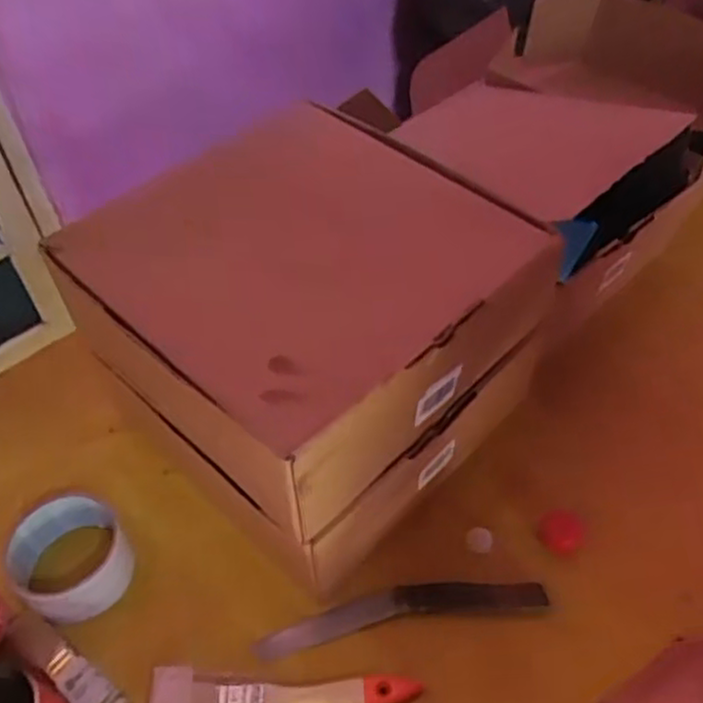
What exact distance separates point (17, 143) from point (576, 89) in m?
0.917

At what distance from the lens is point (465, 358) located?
479 millimetres

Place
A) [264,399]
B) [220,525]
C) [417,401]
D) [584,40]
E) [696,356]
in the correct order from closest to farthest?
[264,399] < [417,401] < [220,525] < [696,356] < [584,40]

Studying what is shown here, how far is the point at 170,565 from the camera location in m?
0.569

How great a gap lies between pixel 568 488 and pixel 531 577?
0.086 m

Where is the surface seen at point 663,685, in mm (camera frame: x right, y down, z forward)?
(149, 160, 351)

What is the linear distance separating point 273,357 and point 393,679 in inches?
9.14

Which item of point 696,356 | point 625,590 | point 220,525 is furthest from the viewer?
point 696,356

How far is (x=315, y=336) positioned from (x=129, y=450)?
259mm

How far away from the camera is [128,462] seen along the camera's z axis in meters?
0.625

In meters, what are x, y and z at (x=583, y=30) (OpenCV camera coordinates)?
(0.290, -0.401, 0.916)

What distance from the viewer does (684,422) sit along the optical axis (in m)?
0.619

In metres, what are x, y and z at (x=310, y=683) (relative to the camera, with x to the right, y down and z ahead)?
(-0.028, 0.223, 0.492)

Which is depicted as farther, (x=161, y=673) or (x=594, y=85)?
(x=594, y=85)

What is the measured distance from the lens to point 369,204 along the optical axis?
0.542 m

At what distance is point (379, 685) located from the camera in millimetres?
486

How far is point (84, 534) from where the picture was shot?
0.576 m

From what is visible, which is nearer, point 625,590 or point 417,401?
point 417,401

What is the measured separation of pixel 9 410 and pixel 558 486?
0.482 metres

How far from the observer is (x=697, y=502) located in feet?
1.869

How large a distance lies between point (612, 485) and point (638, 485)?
0.021m

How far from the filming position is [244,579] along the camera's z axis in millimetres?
549

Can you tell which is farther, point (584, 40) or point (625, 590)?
point (584, 40)
